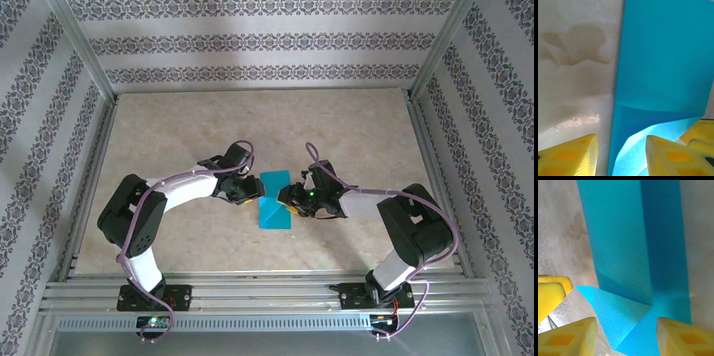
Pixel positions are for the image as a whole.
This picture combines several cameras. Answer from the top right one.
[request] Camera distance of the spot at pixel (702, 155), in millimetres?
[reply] 66 millimetres.
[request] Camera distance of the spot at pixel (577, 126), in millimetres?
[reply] 111 millimetres.
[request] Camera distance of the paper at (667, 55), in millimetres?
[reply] 133 millimetres.
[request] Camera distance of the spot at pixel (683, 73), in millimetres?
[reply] 147 millimetres.
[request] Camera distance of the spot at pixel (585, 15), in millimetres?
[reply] 91 millimetres.
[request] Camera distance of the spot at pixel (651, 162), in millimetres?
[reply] 79 millimetres.
